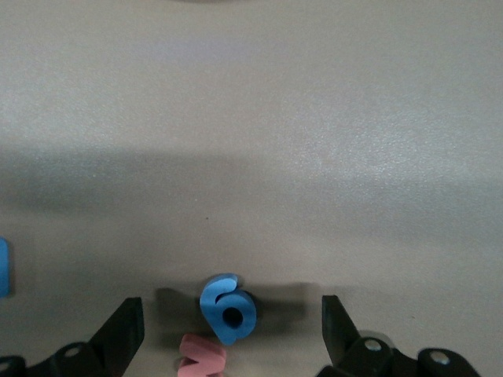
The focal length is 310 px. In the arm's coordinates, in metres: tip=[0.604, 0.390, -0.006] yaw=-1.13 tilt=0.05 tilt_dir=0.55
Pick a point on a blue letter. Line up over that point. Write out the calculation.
Blue letter: pixel (228, 309)
Going straight down, the gripper lands at: (233, 300)
Gap right in the picture ≈ -0.002 m
Gap up in the picture ≈ -0.001 m
Picture right, in the arm's axes = (cos(yaw), sin(yaw)) = (cos(-1.13), sin(-1.13)) = (0.427, -0.904)
Picture up, in the arm's axes = (-sin(yaw), cos(yaw)) = (0.904, 0.427)
Move = gap right × picture right + gap up × picture up = -0.002 × (0.427, -0.904) + (-0.001) × (0.904, 0.427) = (-0.002, 0.001) m
Goal = tip + move = (0.604, 0.390) + (-0.002, 0.001) = (0.602, 0.391) m
Length of the move = √((-0.002)² + 0.001²) = 0.002 m
Lined up before moving (within 0.02 m)? 0.002 < 0.02, so yes
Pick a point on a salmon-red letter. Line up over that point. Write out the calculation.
Salmon-red letter: pixel (200, 357)
Going straight down, the gripper lands at: (233, 300)
Gap right in the picture ≈ -0.016 m
Gap up in the picture ≈ -0.025 m
Picture right, in the arm's axes = (cos(yaw), sin(yaw)) = (cos(-1.13), sin(-1.13)) = (0.427, -0.904)
Picture up, in the arm's axes = (-sin(yaw), cos(yaw)) = (0.904, 0.427)
Move = gap right × picture right + gap up × picture up = -0.016 × (0.427, -0.904) + (-0.025) × (0.904, 0.427) = (-0.029, 0.004) m
Goal = tip + move = (0.604, 0.390) + (-0.029, 0.004) = (0.575, 0.394) m
Length of the move = √((-0.029)² + 0.004²) = 0.029 m
Lined up before moving (within 0.02 m)? 0.029 ≥ 0.02, so no
